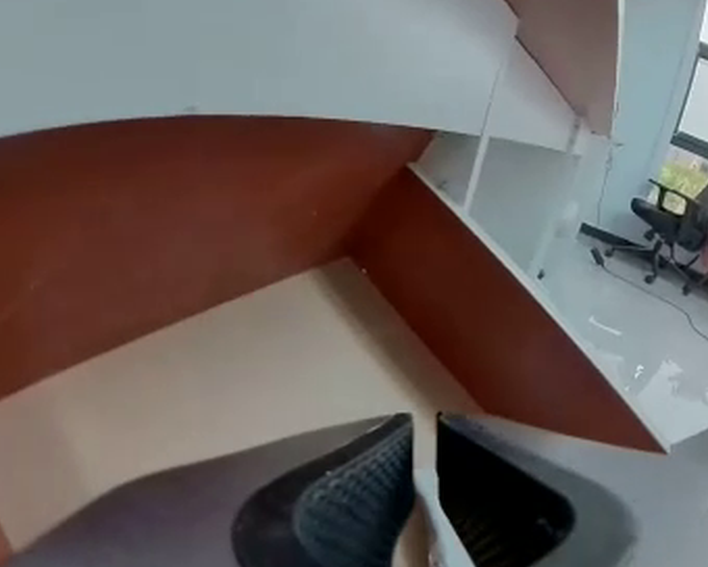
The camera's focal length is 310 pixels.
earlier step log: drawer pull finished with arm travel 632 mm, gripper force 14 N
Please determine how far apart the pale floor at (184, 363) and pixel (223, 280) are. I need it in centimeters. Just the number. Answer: 5.1
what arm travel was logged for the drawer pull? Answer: The logged arm travel was 632 mm.
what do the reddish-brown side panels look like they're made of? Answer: They look like painted or laminated wood board.
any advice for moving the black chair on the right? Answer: roll it slowly, watch the cable
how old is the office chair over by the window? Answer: can't tell from a photo
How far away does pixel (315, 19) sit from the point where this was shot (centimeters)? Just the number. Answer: 6.4
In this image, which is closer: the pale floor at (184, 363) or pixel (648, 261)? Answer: pale floor at (184, 363)
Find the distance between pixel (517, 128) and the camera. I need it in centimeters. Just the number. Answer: 24.1
